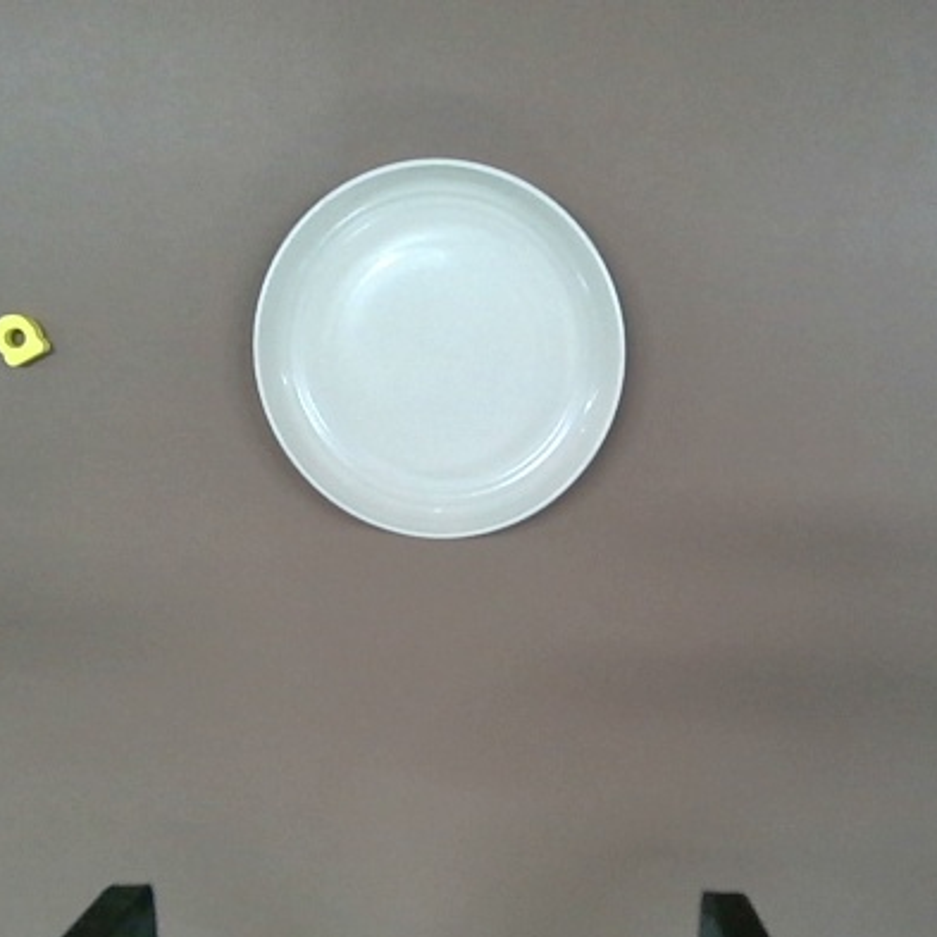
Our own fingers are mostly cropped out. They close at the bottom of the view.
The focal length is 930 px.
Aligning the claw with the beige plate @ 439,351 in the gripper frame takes 1.8 centimeters to the left and 14.3 centimeters up.
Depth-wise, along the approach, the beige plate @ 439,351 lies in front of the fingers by 36.7 centimeters.
